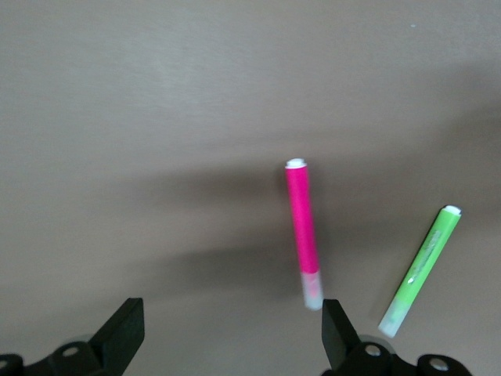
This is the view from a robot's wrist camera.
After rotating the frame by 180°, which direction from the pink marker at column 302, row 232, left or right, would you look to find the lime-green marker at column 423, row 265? left
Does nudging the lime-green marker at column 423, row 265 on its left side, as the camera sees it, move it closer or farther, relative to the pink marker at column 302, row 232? farther
